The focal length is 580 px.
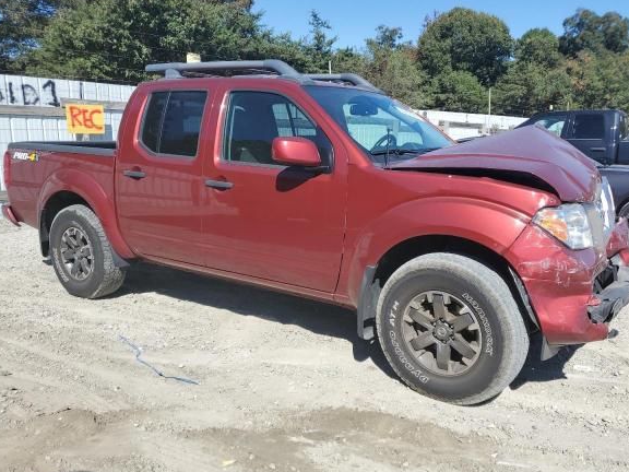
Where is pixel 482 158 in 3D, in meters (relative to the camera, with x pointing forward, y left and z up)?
(3.36, -0.98, 0.45)

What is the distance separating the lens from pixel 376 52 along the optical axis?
35.5 metres

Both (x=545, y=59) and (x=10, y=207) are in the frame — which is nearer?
(x=10, y=207)

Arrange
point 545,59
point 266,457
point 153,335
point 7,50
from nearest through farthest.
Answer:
point 266,457
point 153,335
point 7,50
point 545,59

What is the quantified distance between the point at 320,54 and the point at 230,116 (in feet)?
116

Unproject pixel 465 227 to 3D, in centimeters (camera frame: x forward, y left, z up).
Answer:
(321, -84, 5)

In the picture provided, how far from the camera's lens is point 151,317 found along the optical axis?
5.01 meters

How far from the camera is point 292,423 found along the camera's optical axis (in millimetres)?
3279

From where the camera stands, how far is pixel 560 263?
306cm

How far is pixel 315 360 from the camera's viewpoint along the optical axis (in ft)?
13.6

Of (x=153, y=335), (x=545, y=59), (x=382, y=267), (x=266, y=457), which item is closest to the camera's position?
(x=266, y=457)

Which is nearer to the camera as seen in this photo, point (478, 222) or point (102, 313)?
point (478, 222)

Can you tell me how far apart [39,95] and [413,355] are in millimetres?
12254

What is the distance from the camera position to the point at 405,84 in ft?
111

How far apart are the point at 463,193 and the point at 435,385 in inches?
45.5

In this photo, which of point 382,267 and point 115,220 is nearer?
point 382,267

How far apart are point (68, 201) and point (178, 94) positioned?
178 centimetres

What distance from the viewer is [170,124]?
461cm

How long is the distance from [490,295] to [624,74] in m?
75.4

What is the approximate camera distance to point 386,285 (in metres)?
3.58

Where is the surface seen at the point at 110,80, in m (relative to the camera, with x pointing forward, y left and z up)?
(33.44, 11.70, 8.94)

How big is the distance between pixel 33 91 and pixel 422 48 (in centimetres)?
5977

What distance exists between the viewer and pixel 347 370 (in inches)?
156
